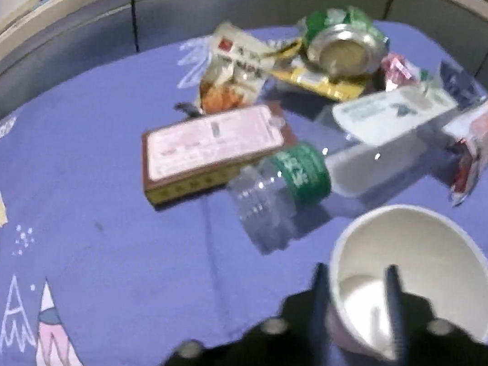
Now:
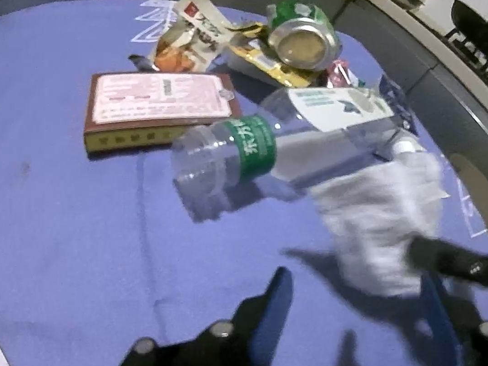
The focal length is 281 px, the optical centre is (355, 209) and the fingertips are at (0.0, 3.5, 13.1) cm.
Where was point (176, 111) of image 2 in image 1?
[228, 151]
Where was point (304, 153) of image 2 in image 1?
[362, 169]
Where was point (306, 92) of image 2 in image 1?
[353, 105]
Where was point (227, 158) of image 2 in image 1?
[279, 194]
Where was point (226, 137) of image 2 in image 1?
[274, 173]
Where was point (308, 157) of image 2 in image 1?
[369, 171]
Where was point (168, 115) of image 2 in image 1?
[221, 157]
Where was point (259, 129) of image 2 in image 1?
[306, 158]
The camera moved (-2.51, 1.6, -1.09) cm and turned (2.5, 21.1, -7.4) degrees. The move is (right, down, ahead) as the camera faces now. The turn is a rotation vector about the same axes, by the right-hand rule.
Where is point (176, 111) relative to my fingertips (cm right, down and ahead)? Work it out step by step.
In image 1: (228, 151)
Lens distortion: too large to triangulate
Estimated depth ≈ 15.0 cm
Right of the camera ≈ -11.9 cm
Down from the camera ≈ -6.5 cm
From the fingertips = (right, down, depth) − fingertips = (-11.9, -6.5, 15.0) − (0.0, 3.5, 13.1) = (-11.9, -10.0, 1.9) cm
Is that point where the fingertips would close? no
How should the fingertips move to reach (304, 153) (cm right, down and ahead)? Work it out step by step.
In image 1: (362, 169)
Lens distortion: small
With the camera's turn undone = (362, 169) rotated by (-2.5, -21.1, 7.4) degrees = (260, 174)
Parallax in x = 260 − 304 = -44 px
Pixels from centre = 260 − 355 = -95 px
Depth = (focal length × move right − pixels from centre × move ahead) ÷ parallax = (281 × (-2.51) − (-95) × (-1.09)) ÷ (-44) = (-705.31 − 103.55) ÷ (-44) = -808.86 ÷ (-44) = 18.4 cm
Right of the camera = (x − centre x) × depth ÷ focal length = (304 − 355) × 18.4 ÷ 281 = -3.3 cm
Down from the camera = (y − centre y) × depth ÷ focal length = (153 − 209) × 18.4 ÷ 281 = -3.7 cm
From the fingertips = (right, down, depth) − fingertips = (-3.3, -3.7, 18.4) − (0.0, 3.5, 13.1) = (-3.3, -7.2, 5.3) cm
Is that point where the fingertips would close? no
